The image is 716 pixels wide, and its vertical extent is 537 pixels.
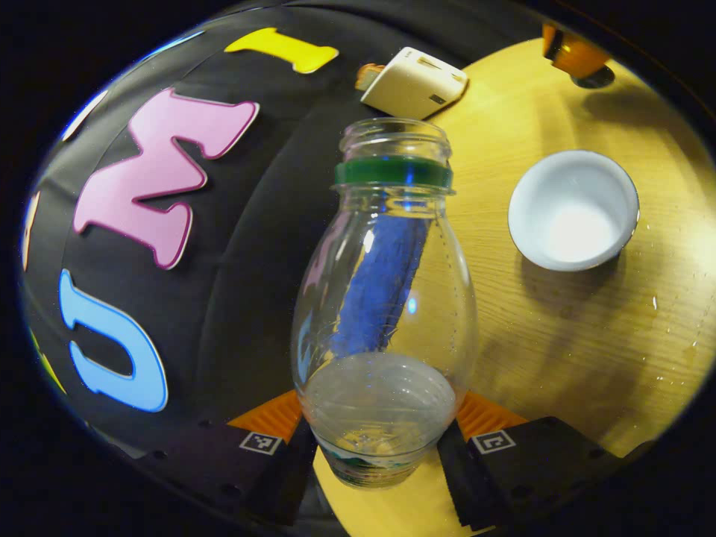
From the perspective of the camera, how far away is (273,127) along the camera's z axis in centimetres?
37.0

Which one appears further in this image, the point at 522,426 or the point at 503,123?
the point at 503,123

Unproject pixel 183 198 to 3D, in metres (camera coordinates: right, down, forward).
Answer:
(-0.299, -0.134, 0.311)

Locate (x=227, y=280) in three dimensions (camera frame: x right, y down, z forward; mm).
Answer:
(-228, 21, 376)

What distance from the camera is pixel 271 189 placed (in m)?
0.394

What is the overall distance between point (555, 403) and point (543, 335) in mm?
63

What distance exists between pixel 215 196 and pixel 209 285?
172mm

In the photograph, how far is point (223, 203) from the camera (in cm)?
35.4

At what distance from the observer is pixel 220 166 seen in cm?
33.8

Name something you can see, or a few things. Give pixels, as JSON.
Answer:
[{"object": "tilted water bottle", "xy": [382, 298]}]

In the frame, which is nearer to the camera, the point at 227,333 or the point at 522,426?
the point at 522,426

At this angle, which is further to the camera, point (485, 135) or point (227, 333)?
point (227, 333)

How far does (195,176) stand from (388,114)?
18.65 inches

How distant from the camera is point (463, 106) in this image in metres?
0.329

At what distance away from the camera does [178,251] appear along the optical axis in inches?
12.61

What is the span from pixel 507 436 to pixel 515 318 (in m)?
0.135

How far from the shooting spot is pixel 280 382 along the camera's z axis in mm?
451

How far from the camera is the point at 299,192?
16.64 inches
